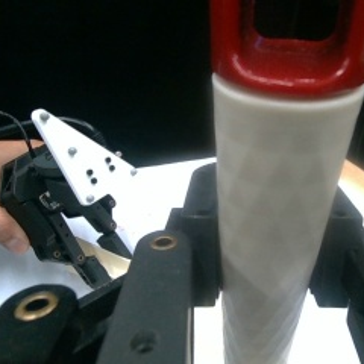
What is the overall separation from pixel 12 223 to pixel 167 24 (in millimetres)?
995

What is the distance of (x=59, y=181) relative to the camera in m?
0.262

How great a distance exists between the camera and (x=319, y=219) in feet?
0.211

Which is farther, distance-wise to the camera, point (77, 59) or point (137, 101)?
point (137, 101)

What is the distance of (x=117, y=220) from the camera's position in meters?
0.416

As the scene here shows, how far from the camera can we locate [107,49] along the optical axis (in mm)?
1091

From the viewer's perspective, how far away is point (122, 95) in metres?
1.175

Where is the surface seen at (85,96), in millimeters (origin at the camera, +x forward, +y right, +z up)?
(1146, -312, 284)

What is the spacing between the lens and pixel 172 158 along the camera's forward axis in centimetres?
135.2

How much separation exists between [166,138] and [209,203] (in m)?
1.231

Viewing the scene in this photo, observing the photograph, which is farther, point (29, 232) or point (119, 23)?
point (119, 23)

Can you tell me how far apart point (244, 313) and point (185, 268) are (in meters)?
0.029

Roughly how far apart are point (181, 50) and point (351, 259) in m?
1.182

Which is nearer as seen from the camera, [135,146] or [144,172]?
[144,172]

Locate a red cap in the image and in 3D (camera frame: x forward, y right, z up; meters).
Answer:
(298, 46), at (0.054, 0.020, 0.023)

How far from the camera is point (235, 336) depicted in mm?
92

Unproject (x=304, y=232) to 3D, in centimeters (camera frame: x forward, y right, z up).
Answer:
(6.4, 2.5, -1.0)

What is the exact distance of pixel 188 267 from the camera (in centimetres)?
6.5
